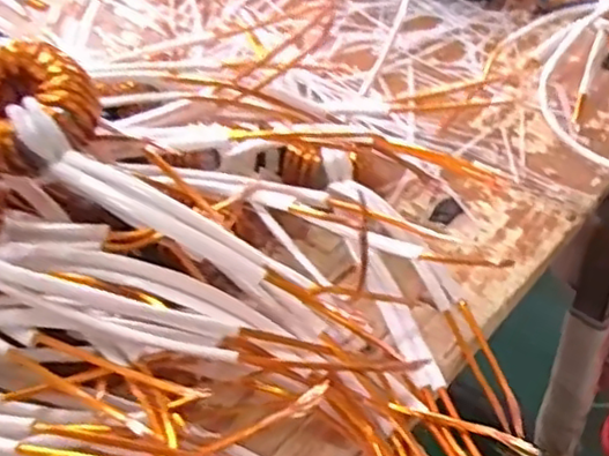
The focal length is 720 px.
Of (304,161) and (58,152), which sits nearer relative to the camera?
(58,152)

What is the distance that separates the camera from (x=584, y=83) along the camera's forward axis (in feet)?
2.207

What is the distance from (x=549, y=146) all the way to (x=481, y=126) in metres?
0.068

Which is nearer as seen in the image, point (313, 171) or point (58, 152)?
point (58, 152)

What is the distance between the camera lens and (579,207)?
56.9cm

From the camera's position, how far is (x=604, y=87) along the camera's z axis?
70.8 cm

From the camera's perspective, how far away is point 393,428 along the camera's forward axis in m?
0.443

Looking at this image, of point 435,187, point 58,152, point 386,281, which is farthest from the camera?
point 435,187

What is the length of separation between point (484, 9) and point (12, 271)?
606mm

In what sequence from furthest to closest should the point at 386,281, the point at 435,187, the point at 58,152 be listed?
the point at 435,187 > the point at 386,281 > the point at 58,152

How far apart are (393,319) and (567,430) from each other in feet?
1.822

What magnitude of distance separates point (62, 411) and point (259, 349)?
10.5 cm

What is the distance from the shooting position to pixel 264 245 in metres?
0.584

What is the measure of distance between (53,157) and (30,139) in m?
0.015

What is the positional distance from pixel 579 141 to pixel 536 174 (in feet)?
0.276

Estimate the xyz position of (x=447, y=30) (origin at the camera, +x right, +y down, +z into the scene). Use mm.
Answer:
(161, -221, 804)

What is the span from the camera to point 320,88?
0.730 metres

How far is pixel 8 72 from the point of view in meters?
0.467

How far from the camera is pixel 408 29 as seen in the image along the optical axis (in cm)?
81.1

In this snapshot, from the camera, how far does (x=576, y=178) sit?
0.600 m

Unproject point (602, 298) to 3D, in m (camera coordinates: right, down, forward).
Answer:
(0.334, 0.078, 0.765)

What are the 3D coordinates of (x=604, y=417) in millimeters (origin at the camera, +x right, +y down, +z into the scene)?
(521, 331, 1176)
